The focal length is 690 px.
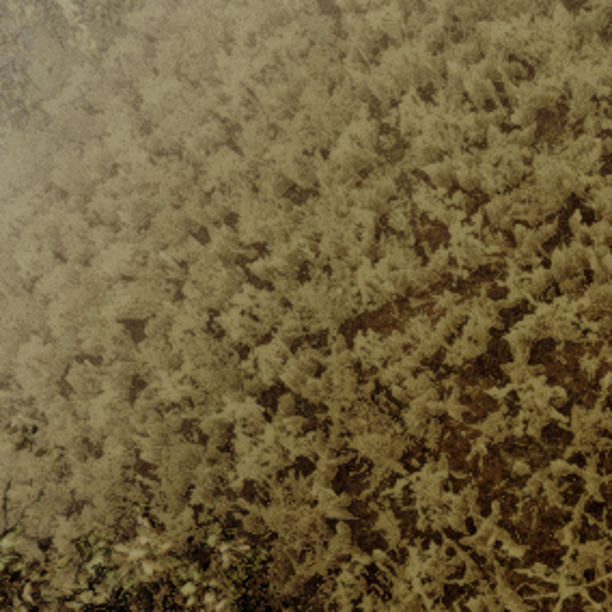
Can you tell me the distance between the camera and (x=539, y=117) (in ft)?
21.7

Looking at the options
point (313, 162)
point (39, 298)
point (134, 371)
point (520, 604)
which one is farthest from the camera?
point (39, 298)

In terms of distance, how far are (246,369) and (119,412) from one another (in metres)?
1.61

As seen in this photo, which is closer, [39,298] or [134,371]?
[134,371]

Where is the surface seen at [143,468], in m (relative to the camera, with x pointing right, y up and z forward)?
(-1.79, -1.81, 7.56)

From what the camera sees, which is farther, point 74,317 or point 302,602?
point 74,317

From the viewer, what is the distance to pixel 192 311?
7366 mm

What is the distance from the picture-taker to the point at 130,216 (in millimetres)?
8987

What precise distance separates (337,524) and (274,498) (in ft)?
2.06

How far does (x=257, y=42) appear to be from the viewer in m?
8.54

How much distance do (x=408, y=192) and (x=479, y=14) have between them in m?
1.84

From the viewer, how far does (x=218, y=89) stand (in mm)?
8755

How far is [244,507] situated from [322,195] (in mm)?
3251

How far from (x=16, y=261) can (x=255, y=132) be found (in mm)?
3922

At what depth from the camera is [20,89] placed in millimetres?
11066

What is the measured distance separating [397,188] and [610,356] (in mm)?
2783

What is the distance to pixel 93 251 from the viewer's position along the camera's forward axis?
8.75 meters

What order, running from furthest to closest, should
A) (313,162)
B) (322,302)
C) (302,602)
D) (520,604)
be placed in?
(313,162)
(322,302)
(302,602)
(520,604)

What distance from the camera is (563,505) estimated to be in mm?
5238

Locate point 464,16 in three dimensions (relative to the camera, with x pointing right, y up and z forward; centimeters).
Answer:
(166, 300, 731)

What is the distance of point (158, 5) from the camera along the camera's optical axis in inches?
389

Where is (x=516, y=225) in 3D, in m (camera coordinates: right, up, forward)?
(1.81, 0.68, 5.93)

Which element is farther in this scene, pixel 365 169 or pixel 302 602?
pixel 365 169
